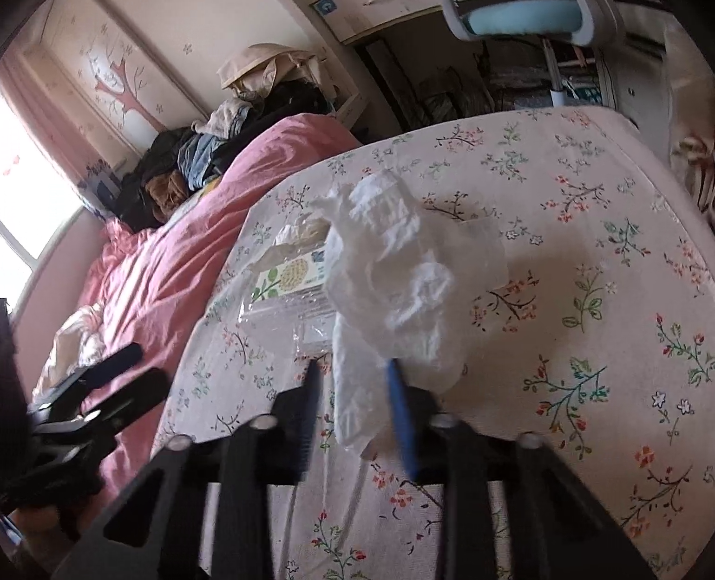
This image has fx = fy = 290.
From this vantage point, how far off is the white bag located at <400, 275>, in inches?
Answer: ~4.7 inches.
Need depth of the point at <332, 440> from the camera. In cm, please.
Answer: ~15.0 centimetres.
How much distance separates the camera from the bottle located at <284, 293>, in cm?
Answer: ~15.9 centimetres.
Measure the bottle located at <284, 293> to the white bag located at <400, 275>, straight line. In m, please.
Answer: ~0.072 metres.
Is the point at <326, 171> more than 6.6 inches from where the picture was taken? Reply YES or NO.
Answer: YES.
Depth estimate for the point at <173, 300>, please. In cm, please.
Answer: ~32.4 centimetres.
